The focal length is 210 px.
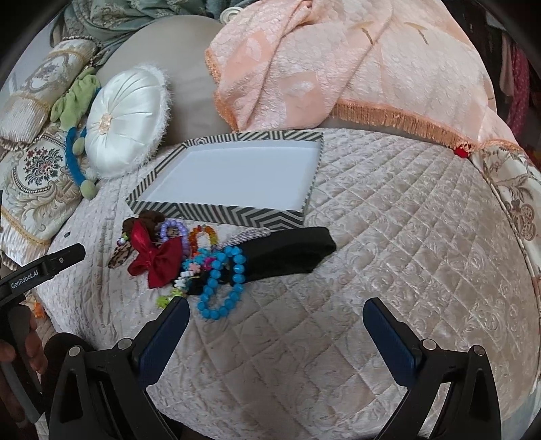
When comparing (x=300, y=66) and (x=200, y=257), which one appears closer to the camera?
(x=200, y=257)

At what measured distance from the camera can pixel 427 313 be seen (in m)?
0.156

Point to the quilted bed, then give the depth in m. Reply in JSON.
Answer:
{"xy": [389, 244], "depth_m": 0.220}

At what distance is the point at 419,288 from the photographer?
0.578 ft

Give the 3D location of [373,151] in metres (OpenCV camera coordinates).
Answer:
(0.207, -0.182, 0.362)

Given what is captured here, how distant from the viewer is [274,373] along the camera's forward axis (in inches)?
6.03

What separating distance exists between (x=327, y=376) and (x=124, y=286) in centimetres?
27.3

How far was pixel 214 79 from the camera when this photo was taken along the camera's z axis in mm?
435

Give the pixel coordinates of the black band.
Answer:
(287, 250)

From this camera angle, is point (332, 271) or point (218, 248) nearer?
point (332, 271)

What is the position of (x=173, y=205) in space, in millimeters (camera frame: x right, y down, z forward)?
(-145, -51, 278)

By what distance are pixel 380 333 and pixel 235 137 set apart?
1.461 feet

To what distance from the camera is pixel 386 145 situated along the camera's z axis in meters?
0.375

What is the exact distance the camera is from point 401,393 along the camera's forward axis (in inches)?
4.63

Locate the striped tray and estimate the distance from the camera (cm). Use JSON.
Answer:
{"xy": [216, 213], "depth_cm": 26.5}

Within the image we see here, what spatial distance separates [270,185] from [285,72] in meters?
0.323

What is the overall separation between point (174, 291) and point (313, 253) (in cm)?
14.5

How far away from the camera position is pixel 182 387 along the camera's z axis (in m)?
0.152

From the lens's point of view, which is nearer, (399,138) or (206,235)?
(206,235)

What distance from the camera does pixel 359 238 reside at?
233mm
